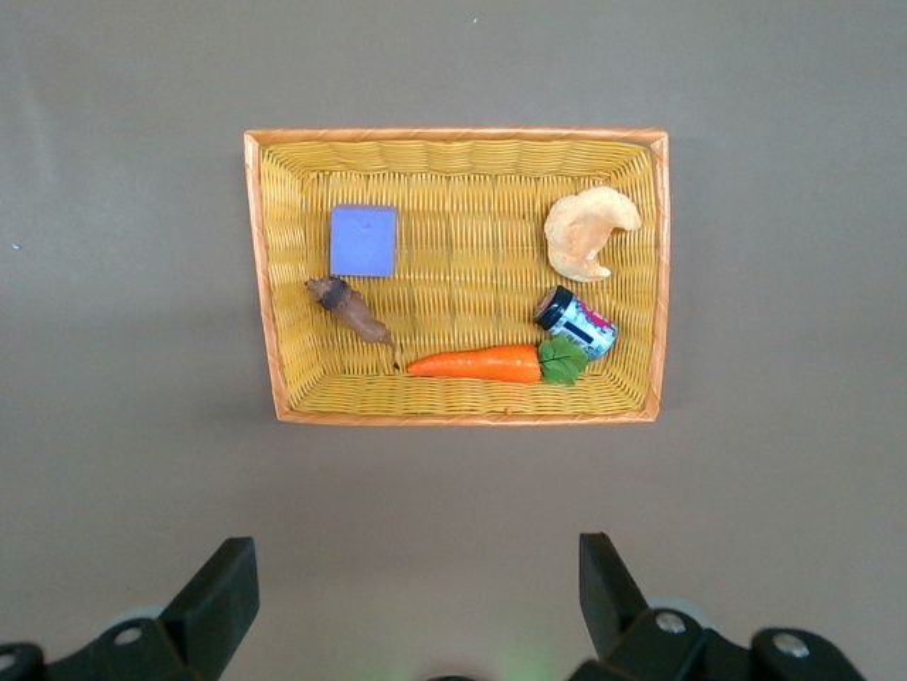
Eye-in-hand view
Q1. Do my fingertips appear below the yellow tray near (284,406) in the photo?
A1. Yep.

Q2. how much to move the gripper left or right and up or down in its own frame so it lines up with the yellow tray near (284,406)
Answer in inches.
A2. Go 6.2 inches to the left and 1.9 inches down.

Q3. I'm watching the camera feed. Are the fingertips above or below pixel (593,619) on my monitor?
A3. In the camera image, the fingertips are above pixel (593,619).

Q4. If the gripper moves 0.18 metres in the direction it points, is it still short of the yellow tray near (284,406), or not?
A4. yep

